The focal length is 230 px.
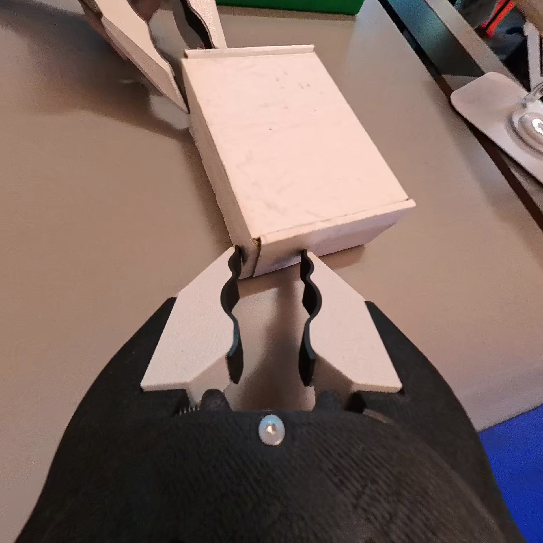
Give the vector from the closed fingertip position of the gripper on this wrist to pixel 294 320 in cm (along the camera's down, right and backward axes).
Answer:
(4.9, 1.6, -0.6)

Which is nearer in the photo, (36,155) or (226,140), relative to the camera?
(226,140)

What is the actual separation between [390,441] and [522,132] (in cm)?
44.2

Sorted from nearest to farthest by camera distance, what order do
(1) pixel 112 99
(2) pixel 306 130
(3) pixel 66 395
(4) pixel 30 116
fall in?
(3) pixel 66 395
(2) pixel 306 130
(4) pixel 30 116
(1) pixel 112 99

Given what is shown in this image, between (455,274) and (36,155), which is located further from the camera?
(455,274)

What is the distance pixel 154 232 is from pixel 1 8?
27.3cm

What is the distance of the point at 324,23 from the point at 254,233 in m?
0.387

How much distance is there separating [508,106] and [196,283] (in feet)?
1.608

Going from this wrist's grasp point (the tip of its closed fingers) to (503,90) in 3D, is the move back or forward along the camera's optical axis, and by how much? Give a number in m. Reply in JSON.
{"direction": "forward", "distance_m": 0.183}

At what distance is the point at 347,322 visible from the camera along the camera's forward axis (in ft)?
0.268

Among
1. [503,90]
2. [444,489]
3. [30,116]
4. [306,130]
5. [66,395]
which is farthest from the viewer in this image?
[503,90]

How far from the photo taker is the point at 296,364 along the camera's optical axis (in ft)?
0.487

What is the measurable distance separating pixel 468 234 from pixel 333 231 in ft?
0.584

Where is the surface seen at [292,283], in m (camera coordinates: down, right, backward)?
(0.009, 0.016, -0.169)

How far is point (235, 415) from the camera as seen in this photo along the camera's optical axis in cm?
5.2

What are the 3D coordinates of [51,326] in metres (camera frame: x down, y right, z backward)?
(0.032, -0.125, -0.130)

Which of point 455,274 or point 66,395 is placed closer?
point 66,395

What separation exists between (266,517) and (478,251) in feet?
0.891

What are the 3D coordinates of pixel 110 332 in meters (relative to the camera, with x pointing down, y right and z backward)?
(0.036, -0.095, -0.135)

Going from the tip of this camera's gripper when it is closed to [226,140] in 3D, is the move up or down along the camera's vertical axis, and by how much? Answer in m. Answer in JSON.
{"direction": "up", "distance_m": 0.065}

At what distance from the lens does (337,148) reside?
0.495ft

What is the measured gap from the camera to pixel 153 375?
64 millimetres

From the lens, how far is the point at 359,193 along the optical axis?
0.140 metres

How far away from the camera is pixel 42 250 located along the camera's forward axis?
0.470ft

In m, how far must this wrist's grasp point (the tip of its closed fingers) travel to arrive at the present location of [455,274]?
0.170

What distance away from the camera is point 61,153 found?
0.169 metres

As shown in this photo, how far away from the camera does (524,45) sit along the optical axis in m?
0.499
